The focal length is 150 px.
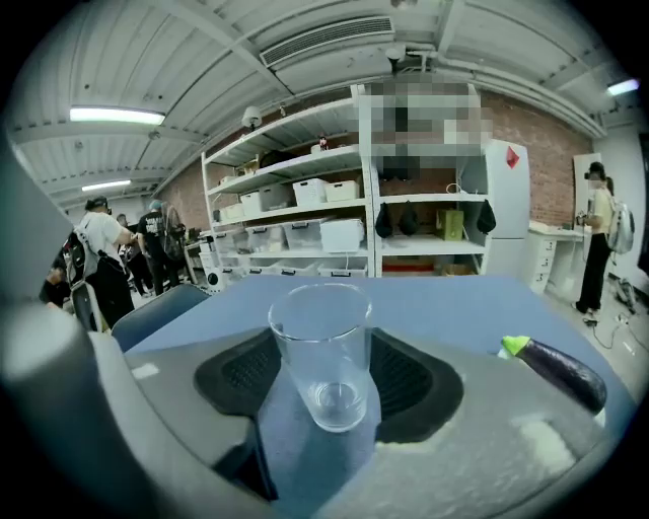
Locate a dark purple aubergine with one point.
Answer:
(563, 373)

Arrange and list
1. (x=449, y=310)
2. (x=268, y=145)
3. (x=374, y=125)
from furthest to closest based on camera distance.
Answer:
(x=268, y=145), (x=374, y=125), (x=449, y=310)

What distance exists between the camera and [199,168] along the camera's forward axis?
2293 mm

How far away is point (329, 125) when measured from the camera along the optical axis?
1.26 meters

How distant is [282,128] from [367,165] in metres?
0.93

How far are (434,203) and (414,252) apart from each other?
2.471 ft

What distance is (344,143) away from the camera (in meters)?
1.53

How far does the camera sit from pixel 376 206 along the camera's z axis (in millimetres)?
1083

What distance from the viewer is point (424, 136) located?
119.5 cm

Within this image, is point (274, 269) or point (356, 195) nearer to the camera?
point (356, 195)

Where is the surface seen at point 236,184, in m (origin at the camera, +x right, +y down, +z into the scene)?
(-0.984, -0.769, 1.494)

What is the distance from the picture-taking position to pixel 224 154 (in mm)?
1407

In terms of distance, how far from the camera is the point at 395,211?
1.48 meters

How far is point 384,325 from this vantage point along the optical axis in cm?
22.3

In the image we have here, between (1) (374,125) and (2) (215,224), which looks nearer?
(1) (374,125)

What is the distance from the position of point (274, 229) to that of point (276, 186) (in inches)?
16.43

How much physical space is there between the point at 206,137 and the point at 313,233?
3.06m

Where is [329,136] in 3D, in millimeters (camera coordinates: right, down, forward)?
(50, -1346, 1504)
